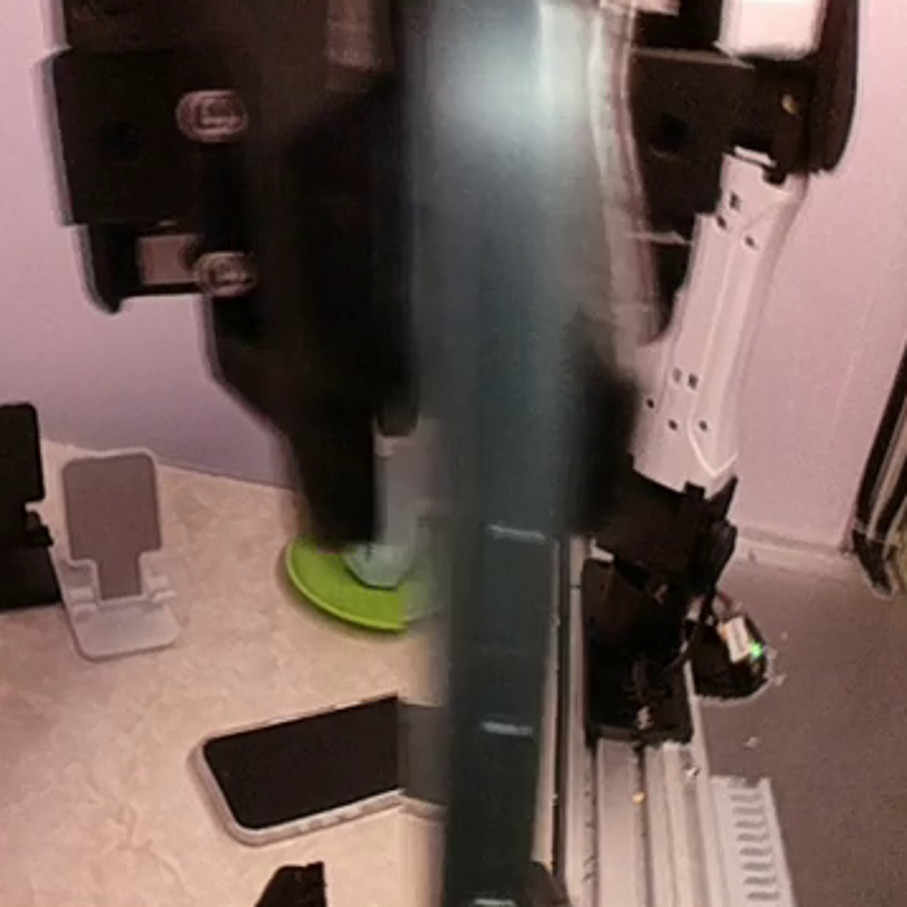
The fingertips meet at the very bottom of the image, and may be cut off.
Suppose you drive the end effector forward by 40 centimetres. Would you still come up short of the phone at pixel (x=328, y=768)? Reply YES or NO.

NO

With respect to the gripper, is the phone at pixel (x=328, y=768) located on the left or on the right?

That's left.

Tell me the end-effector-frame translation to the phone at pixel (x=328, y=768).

It's 3.9 centimetres to the left, 27.1 centimetres down and 28.2 centimetres forward in the gripper's frame.

